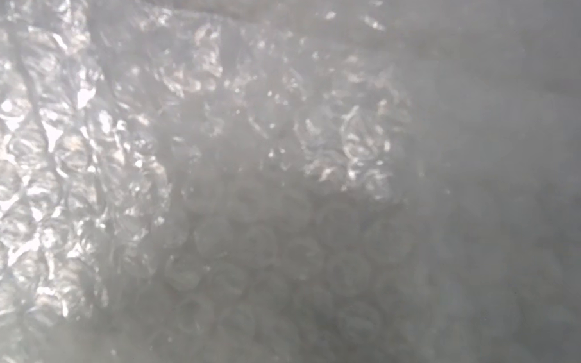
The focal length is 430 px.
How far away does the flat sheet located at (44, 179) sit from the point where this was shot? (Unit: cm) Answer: 10.4
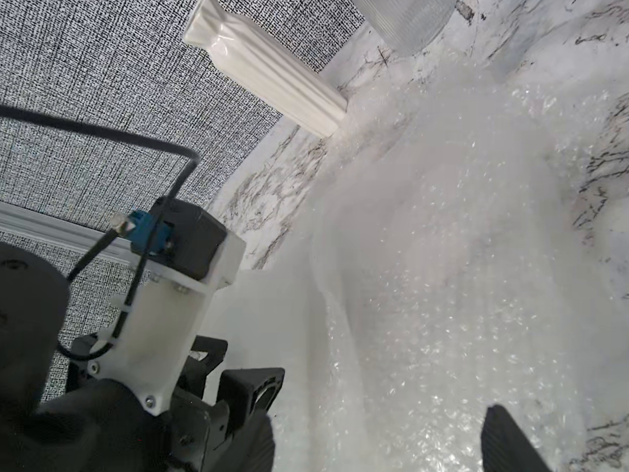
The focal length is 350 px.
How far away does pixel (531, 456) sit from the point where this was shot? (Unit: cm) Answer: 7.0
